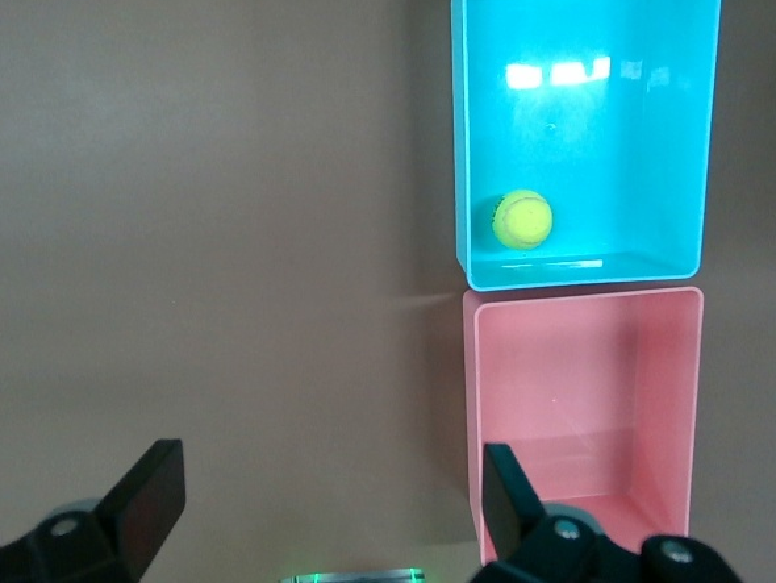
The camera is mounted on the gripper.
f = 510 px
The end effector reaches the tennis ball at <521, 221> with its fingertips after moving one hundred seventy-four millimetres right, sixty-six millimetres up and three hundred eighty-eight millimetres forward.
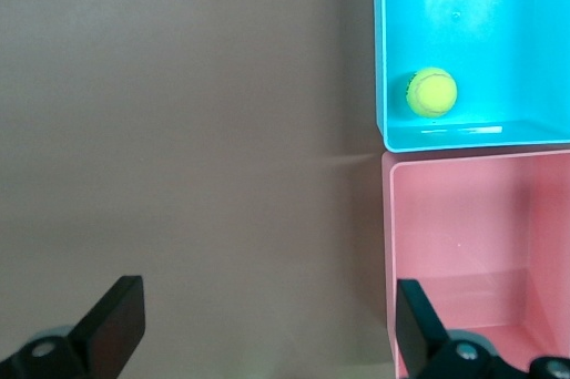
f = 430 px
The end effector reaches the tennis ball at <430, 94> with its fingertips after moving one hundred seventy-eight millimetres right, sixty-three millimetres up and three hundred ninety millimetres forward.
